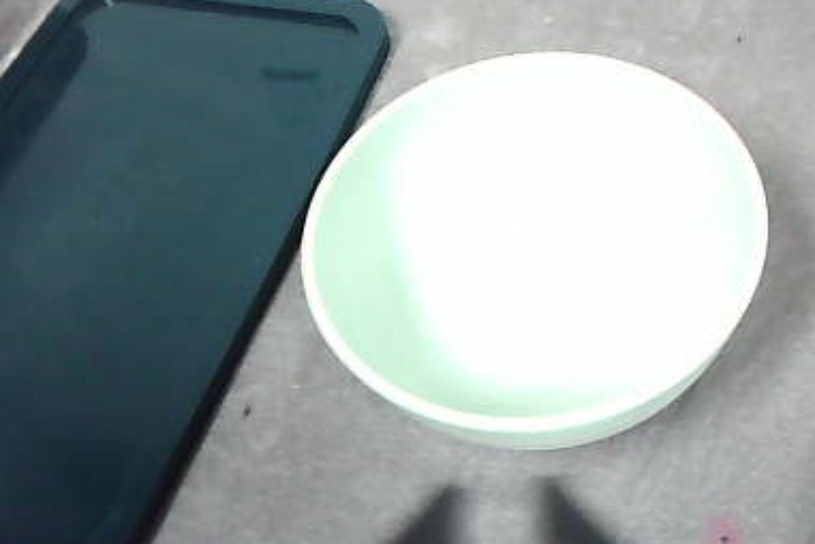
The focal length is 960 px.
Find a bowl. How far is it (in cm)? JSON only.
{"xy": [537, 238], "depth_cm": 34.9}
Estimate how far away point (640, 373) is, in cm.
31.2
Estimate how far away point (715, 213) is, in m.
0.31
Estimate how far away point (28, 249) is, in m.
0.37
